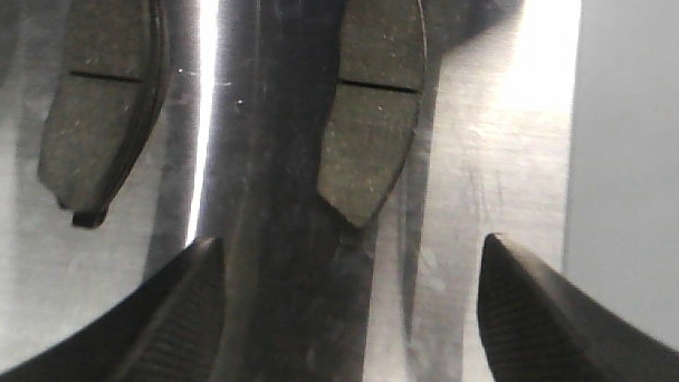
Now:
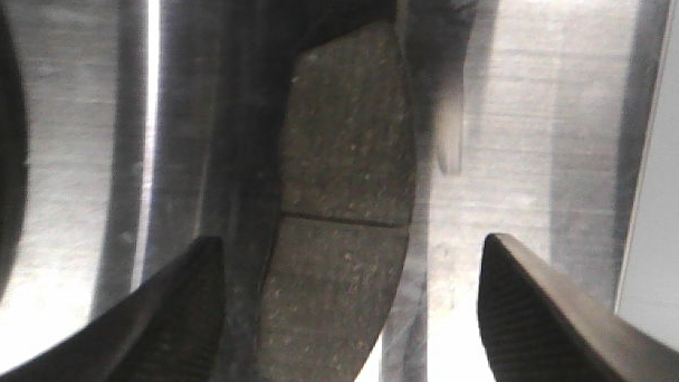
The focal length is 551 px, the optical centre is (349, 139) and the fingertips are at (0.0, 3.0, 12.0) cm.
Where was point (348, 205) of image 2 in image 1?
[381, 73]
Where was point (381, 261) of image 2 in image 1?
[401, 112]
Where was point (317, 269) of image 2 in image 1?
[360, 117]
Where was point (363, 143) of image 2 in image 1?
[391, 34]
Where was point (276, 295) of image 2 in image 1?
[332, 135]
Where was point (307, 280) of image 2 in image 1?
[353, 125]
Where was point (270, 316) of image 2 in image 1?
[328, 150]
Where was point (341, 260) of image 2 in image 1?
[375, 111]
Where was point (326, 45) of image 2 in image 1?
out of view
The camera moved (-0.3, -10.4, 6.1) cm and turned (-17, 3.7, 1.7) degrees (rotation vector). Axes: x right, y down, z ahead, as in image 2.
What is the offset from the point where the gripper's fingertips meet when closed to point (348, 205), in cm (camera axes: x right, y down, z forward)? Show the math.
Match in image 1: (381, 73)
Lens distortion: small
With the camera's turn undone = (381, 73) rotated by (17, -3.7, -1.7) degrees = (342, -105)
Disparity in y = -105 − 205 = -310 px
Pixels from centre = -105 − 139 = -244 px
Depth = (focal length × move down − pixels from centre × move ahead) / disparity = (551 × (-10.4) − (-244) × 6.1) / (-310) = (-5730.4 − (-1488.4)) / (-310) = -4242 / (-310) = 13.7 cm
Right of the camera = (x − centre x) × depth / focal length = (348 − 349) × 13.7 / 551 = 0.0 cm
Down from the camera = (y − centre y) × depth / focal length = (205 − 139) × 13.7 / 551 = 1.6 cm
From the fingertips = (right, down, depth) − fingertips = (0.0, 1.6, 13.7) − (0.0, 3.0, 12.0) = (0.0, -1.4, 1.7) cm
Between the fingers? no
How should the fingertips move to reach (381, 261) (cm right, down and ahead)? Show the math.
Match in image 1: (401, 112)
Lens distortion: small
With the camera's turn undone = (401, 112) rotated by (17, -3.7, -1.7) degrees = (364, -60)
Disparity in y = -60 − 261 = -321 px
Pixels from centre = -60 − 139 = -199 px
Depth = (focal length × move down − pixels from centre × move ahead) / disparity = (551 × (-10.4) − (-199) × 6.1) / (-321) = (-5730.4 − (-1213.9)) / (-321) = -4516.5 / (-321) = 14.1 cm
Right of the camera = (x − centre x) × depth / focal length = (381 − 349) × 14.1 / 551 = 0.8 cm
Down from the camera = (y − centre y) × depth / focal length = (261 − 139) × 14.1 / 551 = 3.1 cm
From the fingertips = (right, down, depth) − fingertips = (0.8, 3.1, 14.1) − (0.0, 3.0, 12.0) = (0.8, 0.1, 2.1) cm
Between the fingers? no
